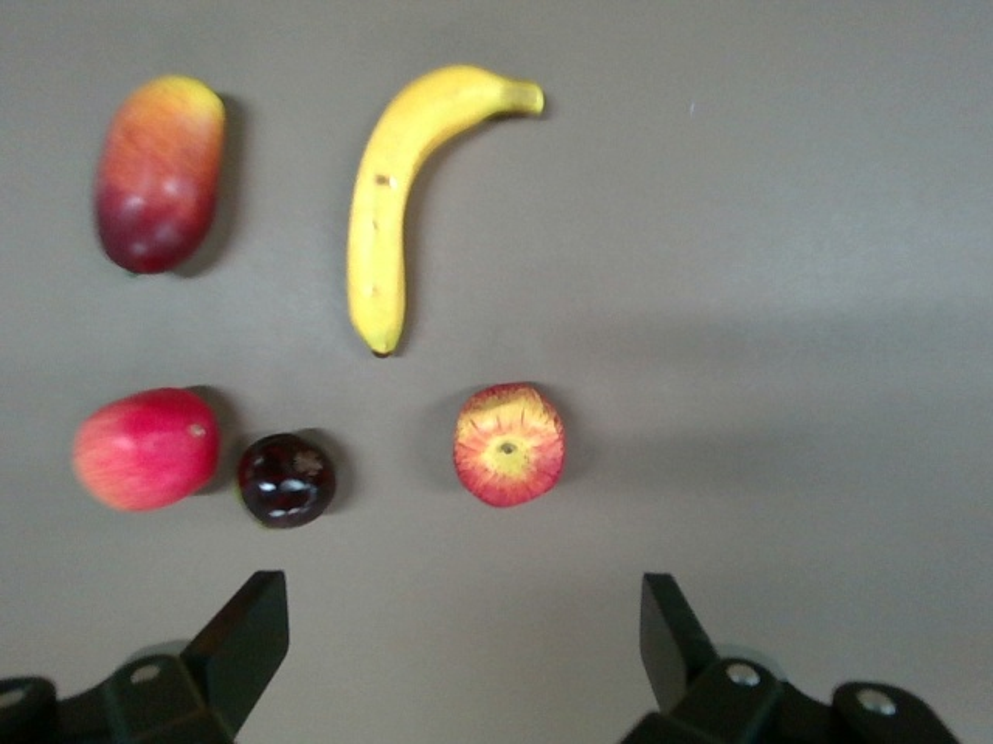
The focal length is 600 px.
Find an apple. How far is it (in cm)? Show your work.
Location: (508, 430)
Edges: (508, 383), (508, 506)
Span in the image = 506 - 383 = 123 px
Physical span: about 7.3 cm
Distance = focal length * physical span / span in the image = 600 * 7.3 / 123 = 35.6 cm
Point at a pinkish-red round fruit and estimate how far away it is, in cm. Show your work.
Location: (146, 450)
Edges: (129, 398), (165, 505)
Span in the image = sqrt((165 - 129)^2 + (505 - 398)^2) = 113 px
Physical span: about 6.9 cm
Distance = focal length * physical span / span in the image = 600 * 6.9 / 113 = 36.6 cm
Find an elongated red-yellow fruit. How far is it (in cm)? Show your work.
Location: (160, 161)
Edges: (145, 274), (170, 77)
Span in the image = sqrt((170 - 145)^2 + (274 - 77)^2) = 199 px
Physical span: about 11.7 cm
Distance = focal length * physical span / span in the image = 600 * 11.7 / 199 = 35.3 cm
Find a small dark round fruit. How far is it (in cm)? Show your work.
Location: (287, 481)
Edges: (239, 489), (332, 471)
Span in the image = sqrt((332 - 239)^2 + (489 - 471)^2) = 95 px
Physical span: about 5.6 cm
Distance = focal length * physical span / span in the image = 600 * 5.6 / 95 = 35.4 cm
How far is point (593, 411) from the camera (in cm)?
40.5
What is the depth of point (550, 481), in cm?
34.9
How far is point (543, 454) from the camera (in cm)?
34.5
